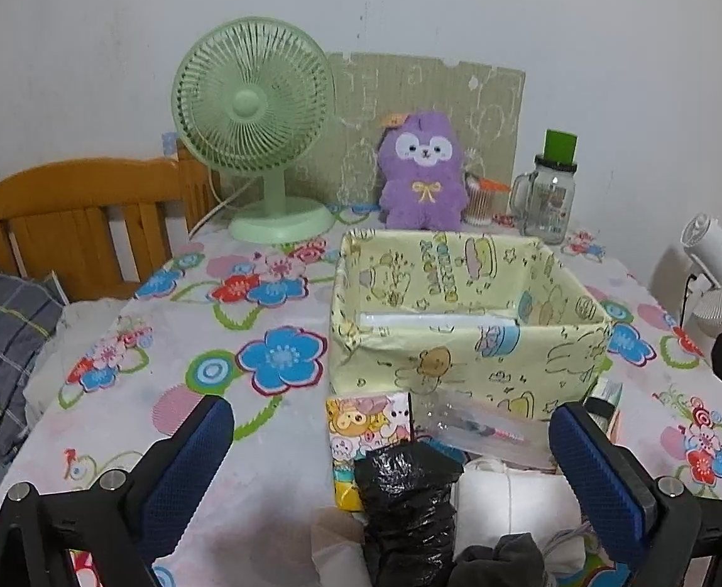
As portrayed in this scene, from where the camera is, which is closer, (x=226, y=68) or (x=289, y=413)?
(x=289, y=413)

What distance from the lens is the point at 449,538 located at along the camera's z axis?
0.176 m

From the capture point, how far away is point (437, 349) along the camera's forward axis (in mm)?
223

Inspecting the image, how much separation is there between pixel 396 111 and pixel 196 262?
0.418 m

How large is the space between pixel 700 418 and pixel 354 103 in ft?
2.233

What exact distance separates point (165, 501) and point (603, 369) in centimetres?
38.4

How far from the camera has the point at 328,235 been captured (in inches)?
23.15

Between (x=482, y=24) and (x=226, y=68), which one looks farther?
(x=482, y=24)

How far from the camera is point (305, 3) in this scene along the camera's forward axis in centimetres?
52.4

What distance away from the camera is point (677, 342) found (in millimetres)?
353

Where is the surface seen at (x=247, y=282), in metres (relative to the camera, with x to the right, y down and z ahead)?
(-0.141, -0.013, 0.465)

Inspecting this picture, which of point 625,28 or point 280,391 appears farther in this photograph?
point 625,28

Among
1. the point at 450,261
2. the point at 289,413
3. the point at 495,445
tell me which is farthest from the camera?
the point at 450,261

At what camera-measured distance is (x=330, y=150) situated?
66.7cm

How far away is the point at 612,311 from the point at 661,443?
21.5 cm

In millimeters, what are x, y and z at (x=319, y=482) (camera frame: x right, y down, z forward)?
(-30, 127, 239)

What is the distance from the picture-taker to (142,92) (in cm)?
59.6

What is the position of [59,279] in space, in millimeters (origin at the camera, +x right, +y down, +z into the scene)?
(-793, -32, 784)

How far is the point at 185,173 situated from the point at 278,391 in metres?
0.519

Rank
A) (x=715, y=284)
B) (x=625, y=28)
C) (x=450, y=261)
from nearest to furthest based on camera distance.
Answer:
(x=450, y=261) → (x=625, y=28) → (x=715, y=284)

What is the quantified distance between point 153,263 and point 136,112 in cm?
32.6

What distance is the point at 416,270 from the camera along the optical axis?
36.5 centimetres

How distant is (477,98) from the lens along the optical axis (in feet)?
1.978
